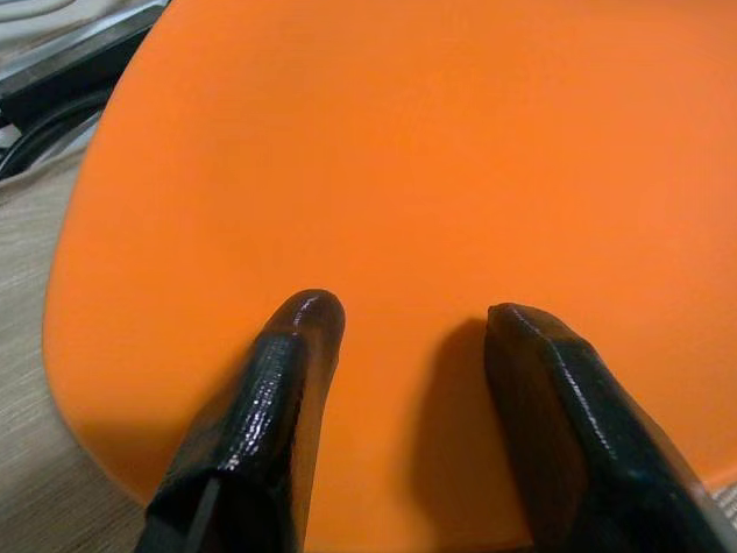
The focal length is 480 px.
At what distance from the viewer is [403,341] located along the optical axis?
107 millimetres

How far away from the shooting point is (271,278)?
0.12 metres

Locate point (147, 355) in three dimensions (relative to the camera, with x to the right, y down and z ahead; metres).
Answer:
(-0.050, 0.018, 0.108)

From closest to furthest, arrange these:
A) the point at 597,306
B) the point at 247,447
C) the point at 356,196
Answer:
1. the point at 247,447
2. the point at 597,306
3. the point at 356,196

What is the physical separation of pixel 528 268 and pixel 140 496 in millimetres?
97

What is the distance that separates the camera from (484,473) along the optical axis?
0.09 metres

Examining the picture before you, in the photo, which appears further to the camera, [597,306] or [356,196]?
[356,196]

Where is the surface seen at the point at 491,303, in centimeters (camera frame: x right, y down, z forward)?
(2.9, 0.6, 11.0)

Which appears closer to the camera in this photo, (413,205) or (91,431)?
(91,431)

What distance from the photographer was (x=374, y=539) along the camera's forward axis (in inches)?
3.27

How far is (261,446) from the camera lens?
0.06 metres

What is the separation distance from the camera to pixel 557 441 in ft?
0.22

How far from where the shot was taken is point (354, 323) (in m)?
0.11

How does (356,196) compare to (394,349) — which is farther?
(356,196)

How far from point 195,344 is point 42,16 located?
1.174 ft

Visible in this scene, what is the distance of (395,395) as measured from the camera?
0.10 metres

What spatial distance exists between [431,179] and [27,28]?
14.26 inches

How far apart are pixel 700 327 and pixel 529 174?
0.05m

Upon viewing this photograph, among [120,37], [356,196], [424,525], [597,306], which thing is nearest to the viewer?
[424,525]

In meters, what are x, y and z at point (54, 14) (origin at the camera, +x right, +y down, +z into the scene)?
(-0.224, -0.187, 0.337)

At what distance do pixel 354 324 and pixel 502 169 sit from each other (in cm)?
5.9

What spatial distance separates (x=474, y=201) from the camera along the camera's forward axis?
0.12 meters

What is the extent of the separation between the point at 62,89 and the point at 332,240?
0.30 m
